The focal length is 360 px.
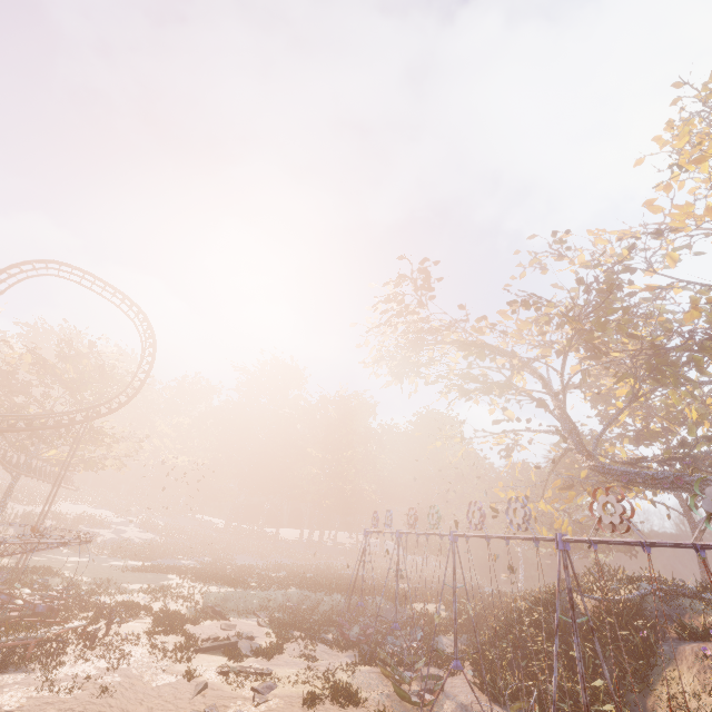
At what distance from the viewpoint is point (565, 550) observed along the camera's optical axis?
33.6ft

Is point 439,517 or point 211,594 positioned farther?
point 211,594

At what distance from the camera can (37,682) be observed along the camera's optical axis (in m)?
11.6

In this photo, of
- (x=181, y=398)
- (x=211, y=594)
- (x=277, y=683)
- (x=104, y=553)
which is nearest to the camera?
(x=277, y=683)

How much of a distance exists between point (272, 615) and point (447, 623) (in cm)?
1297

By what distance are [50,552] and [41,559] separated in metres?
3.46

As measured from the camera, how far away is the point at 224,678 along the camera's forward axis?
565 inches

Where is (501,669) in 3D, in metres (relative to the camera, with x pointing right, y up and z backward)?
(6.92, -14.93, -16.97)

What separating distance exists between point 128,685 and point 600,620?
19.1 meters

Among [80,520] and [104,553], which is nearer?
[104,553]

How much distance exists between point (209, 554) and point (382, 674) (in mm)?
41795

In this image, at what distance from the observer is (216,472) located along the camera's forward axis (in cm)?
7569

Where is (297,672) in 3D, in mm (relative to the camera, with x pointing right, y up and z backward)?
(-2588, -14024, -15773)

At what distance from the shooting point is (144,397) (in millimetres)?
70062

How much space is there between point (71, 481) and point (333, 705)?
47.0 meters

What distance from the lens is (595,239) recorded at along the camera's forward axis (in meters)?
24.1

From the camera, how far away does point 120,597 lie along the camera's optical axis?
23.6m

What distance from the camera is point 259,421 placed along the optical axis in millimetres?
73125

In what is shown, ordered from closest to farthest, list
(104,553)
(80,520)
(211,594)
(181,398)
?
(211,594)
(104,553)
(80,520)
(181,398)

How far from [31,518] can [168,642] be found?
38.2 meters

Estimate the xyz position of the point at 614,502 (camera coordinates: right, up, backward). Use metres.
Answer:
(6.61, -3.74, -9.09)

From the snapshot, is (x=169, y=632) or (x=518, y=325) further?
(x=518, y=325)

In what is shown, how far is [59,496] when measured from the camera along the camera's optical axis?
55250mm
